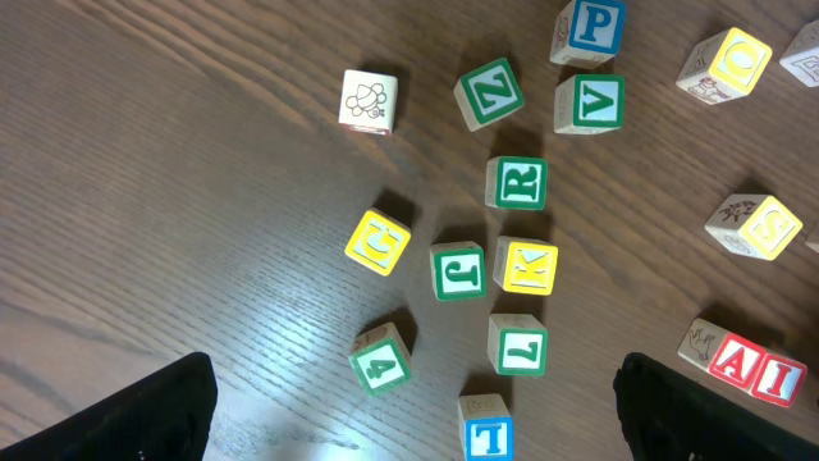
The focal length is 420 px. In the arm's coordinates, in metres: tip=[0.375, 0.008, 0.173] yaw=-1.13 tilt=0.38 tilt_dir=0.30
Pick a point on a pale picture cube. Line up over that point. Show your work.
Pale picture cube: at (371, 88)
Spot straight below the gripper: (396, 267)
Offset right in the image ≈ -0.015 m
Offset up in the image ≈ 0.102 m
Image right, in the arm's axes = (cos(yaw), sin(yaw)) = (cos(-1.13), sin(-1.13)) = (0.427, -0.904)
Image up, in the arm's axes = (-sin(yaw), cos(yaw)) = (0.904, 0.427)
Move = offset right · image right + offset up · image up = -0.015 · (0.427, -0.904) + 0.102 · (0.904, 0.427) = (0.086, 0.057) m
Target = tip + move = (0.375, 0.008) + (0.086, 0.057) = (0.461, 0.065) m
Length of the move = √(0.086² + 0.057²) = 0.103 m
Lined up before the move (within 0.02 m)? 0.103 ≥ 0.02, so no
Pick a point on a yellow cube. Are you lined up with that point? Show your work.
Yellow cube: at (379, 238)
Spot straight below the gripper: (396, 267)
Offset right in the image ≈ -0.010 m
Offset up in the image ≈ 0.017 m
Image right, in the arm's axes = (cos(yaw), sin(yaw)) = (cos(-1.13), sin(-1.13)) = (0.427, -0.904)
Image up, in the arm's axes = (-sin(yaw), cos(yaw)) = (0.904, 0.427)
Move = offset right · image right + offset up · image up = -0.010 · (0.427, -0.904) + 0.017 · (0.904, 0.427) = (0.011, 0.016) m
Target = tip + move = (0.375, 0.008) + (0.011, 0.016) = (0.386, 0.024) m
Length of the move = √(0.011² + 0.016²) = 0.019 m
Lined up (within 0.02 m)? 0.019 < 0.02, so yes
